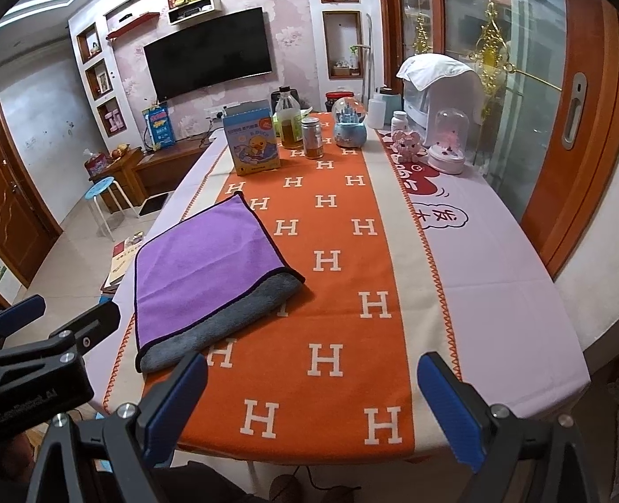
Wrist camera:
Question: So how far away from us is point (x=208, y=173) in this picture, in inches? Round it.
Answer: 30 inches

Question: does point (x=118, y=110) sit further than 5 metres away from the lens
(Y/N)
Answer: N

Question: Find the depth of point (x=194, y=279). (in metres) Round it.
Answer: 0.45 metres

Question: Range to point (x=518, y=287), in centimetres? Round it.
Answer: 37 centimetres

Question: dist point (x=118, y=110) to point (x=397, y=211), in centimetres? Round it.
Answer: 289 centimetres

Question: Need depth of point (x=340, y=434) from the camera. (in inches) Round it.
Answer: 10 inches

